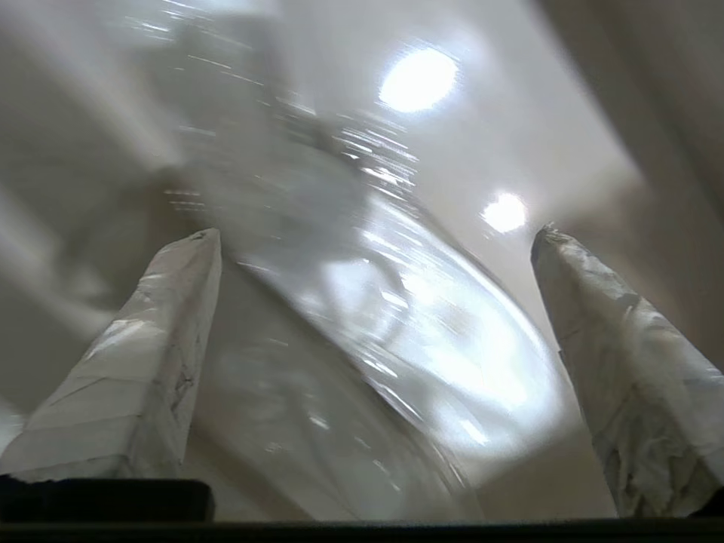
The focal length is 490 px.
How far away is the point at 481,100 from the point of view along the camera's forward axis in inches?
11.54

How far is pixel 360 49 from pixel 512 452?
0.927 ft

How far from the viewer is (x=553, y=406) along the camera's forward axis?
325 mm

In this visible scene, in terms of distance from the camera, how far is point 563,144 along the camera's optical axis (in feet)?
0.991

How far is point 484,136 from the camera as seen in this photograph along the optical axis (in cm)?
30.1

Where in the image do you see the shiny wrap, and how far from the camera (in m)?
(396, 317), 0.306 m

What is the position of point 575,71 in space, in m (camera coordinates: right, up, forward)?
(0.125, 0.117, 0.287)

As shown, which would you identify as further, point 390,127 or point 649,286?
point 649,286

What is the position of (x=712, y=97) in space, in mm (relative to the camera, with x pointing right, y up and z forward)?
(192, 95, 271)

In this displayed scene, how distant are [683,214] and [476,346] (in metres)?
0.158

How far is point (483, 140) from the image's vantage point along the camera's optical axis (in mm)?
302

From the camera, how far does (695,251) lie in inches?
12.85

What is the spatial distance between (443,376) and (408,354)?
0.094 feet

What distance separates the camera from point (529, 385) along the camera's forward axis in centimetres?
32.4

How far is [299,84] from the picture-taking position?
287mm

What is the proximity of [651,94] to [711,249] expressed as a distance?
11.3 centimetres

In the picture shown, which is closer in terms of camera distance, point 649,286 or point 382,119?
point 382,119
